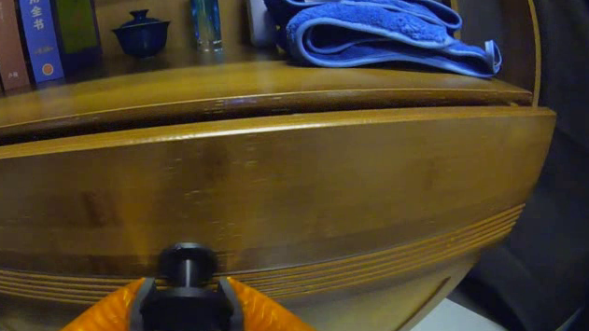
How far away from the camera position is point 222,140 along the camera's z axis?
0.345 ft

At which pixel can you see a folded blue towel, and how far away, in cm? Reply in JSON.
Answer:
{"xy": [378, 34], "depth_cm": 19.7}

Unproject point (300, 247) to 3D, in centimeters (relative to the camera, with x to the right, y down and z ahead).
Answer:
(0.4, 4.2, 13.6)

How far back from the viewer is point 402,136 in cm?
12.5

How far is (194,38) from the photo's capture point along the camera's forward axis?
0.422 metres

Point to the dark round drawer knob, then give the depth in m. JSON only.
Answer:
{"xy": [187, 265], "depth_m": 0.117}

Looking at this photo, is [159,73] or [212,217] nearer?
[212,217]

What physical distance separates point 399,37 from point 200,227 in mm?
192

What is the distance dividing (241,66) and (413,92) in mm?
123

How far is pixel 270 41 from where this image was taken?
1.179 feet

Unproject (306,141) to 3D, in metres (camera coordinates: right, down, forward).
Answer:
(0.005, -0.010, 0.114)

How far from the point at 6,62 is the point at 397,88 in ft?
1.253

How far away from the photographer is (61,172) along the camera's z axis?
9.1cm

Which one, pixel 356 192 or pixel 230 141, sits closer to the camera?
pixel 230 141

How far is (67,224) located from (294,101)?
0.378ft

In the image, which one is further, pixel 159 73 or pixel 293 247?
pixel 159 73

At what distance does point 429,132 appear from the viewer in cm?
12.9

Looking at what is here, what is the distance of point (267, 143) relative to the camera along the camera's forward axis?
110 millimetres

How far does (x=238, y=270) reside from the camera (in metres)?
0.134
